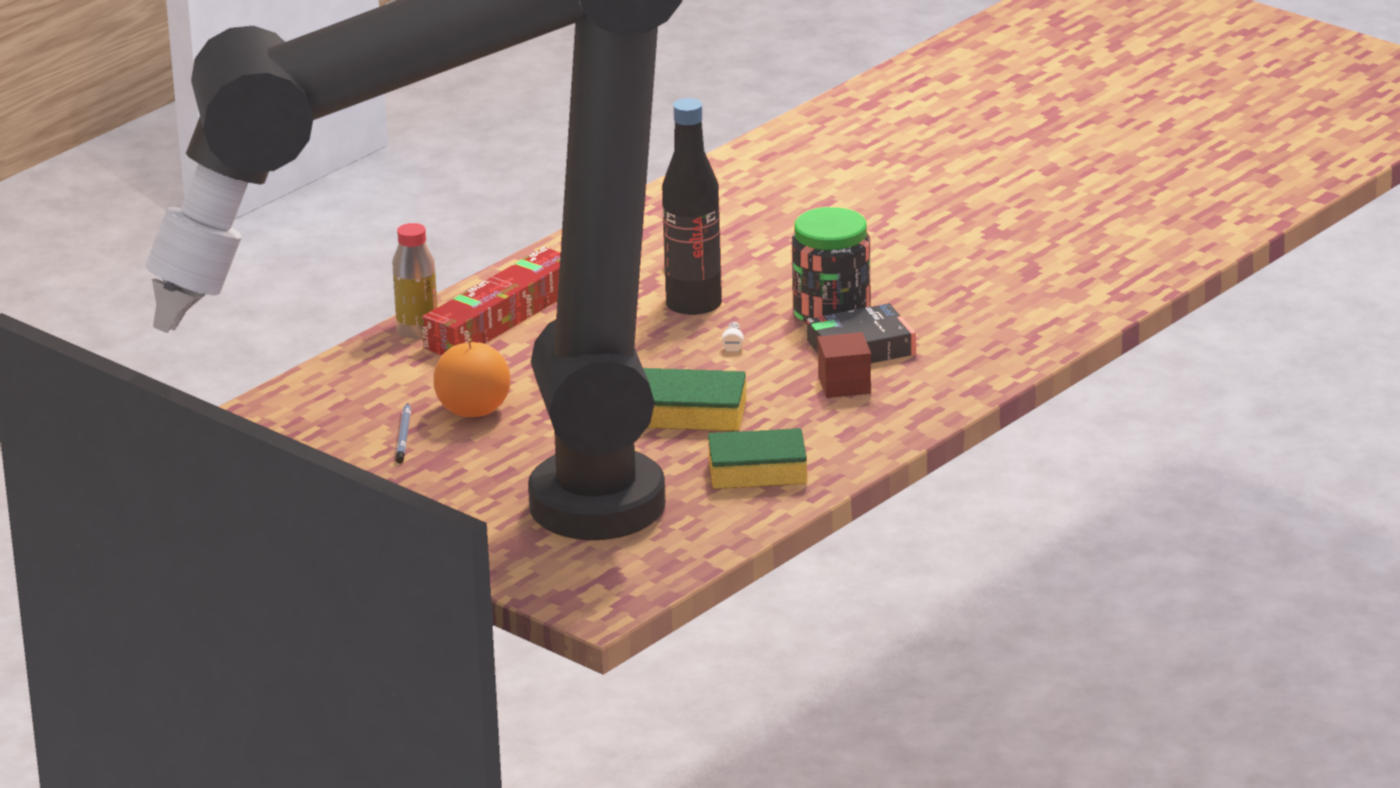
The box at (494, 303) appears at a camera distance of 480 cm.
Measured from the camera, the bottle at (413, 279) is 478 cm away.
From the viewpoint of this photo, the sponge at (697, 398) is 462 cm away.
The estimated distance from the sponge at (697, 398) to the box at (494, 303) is 30 cm.
